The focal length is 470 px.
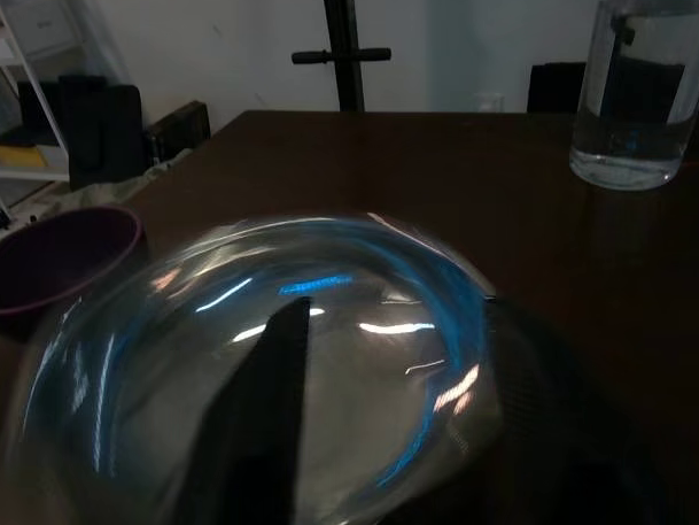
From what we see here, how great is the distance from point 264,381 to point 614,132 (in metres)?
0.313

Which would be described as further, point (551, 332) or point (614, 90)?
point (614, 90)

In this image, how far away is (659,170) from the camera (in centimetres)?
31.1

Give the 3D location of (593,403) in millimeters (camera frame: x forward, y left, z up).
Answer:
(74, -39, -22)

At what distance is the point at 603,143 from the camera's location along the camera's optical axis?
0.315 meters

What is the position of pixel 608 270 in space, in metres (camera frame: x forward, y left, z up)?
(0.258, -0.145, -0.005)

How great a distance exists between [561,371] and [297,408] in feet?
0.149

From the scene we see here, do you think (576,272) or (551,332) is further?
(576,272)

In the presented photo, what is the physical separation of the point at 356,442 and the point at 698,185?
12.04 inches

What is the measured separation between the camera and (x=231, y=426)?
71 millimetres

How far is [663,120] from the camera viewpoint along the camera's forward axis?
286mm

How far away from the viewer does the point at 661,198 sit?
0.308 m

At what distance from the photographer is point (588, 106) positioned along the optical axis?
0.315 m

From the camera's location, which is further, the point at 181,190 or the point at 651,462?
the point at 181,190

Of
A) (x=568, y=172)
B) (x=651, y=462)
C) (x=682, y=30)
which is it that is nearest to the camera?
(x=651, y=462)

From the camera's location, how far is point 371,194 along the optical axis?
0.364 m

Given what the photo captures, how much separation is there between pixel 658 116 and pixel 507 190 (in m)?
0.101

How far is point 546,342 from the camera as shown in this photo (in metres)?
0.087

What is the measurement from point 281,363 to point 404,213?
10.36 inches

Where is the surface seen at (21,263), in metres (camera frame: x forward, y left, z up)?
(0.269, 0.192, -0.001)

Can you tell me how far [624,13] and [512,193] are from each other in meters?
0.126

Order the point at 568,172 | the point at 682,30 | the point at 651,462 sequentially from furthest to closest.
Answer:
1. the point at 568,172
2. the point at 682,30
3. the point at 651,462

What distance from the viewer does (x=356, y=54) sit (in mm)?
1087
